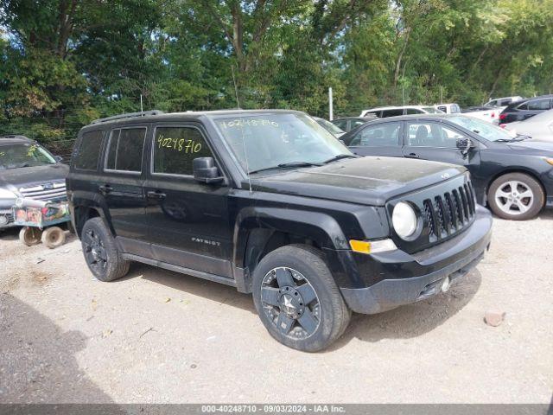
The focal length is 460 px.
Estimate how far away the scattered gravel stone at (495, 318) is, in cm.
372.5
